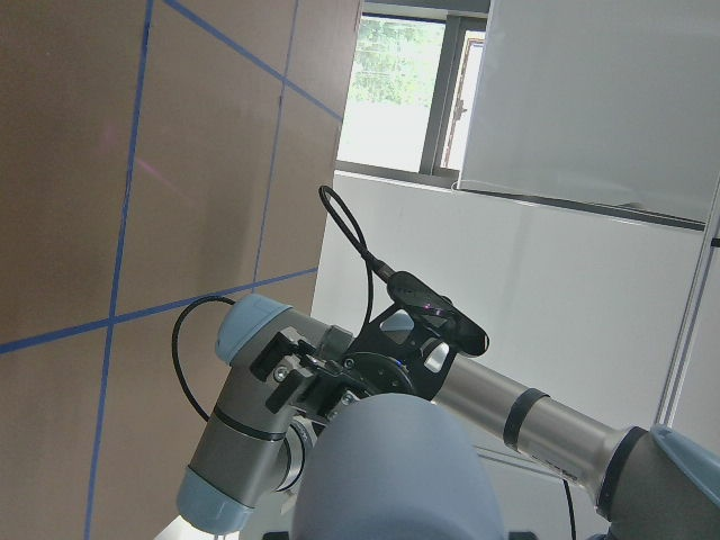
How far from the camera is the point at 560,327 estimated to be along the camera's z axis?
242.2 centimetres

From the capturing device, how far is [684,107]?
2.258m

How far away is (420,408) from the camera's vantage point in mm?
190

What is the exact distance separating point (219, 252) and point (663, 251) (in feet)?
6.923

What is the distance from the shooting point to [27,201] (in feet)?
1.654

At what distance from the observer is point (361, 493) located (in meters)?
0.145

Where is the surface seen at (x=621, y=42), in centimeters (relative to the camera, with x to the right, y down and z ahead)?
(115.0, -101.2, 228.8)

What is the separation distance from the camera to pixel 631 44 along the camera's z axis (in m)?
2.280

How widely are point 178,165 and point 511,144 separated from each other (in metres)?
2.010

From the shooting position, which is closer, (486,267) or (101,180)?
(101,180)

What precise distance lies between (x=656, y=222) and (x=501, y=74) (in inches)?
37.98

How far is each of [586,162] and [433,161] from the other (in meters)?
0.718

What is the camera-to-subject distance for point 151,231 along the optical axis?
701 mm

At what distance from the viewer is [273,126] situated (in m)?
0.988

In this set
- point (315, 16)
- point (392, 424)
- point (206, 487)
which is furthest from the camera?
point (315, 16)

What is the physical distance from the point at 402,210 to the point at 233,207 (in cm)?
171.0

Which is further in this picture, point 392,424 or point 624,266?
point 624,266

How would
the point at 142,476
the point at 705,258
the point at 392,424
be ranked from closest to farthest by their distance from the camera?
the point at 392,424
the point at 142,476
the point at 705,258

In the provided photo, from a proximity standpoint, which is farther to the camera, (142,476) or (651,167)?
(651,167)

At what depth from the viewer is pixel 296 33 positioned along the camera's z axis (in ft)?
3.255

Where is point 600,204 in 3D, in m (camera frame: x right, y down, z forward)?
(1.089, -0.309, 2.368)

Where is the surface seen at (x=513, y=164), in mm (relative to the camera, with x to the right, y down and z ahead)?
(718, -503, 2443)

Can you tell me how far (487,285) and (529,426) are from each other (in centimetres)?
193.2
